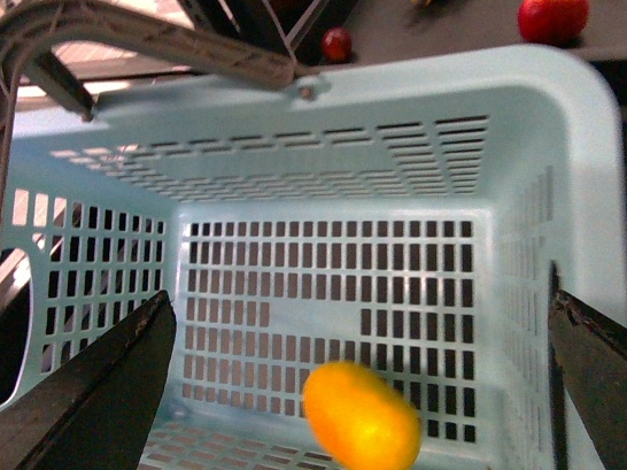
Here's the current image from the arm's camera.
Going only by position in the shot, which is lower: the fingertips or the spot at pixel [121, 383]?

the spot at pixel [121, 383]

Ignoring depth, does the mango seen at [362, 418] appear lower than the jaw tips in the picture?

yes

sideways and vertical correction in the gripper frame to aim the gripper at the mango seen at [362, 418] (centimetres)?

right by 2.7 cm; down by 23.3 cm

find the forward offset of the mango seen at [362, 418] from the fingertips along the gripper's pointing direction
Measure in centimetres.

approx. 13.0 cm

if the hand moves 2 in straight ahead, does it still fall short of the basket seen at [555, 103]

yes

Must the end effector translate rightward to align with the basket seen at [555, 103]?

yes

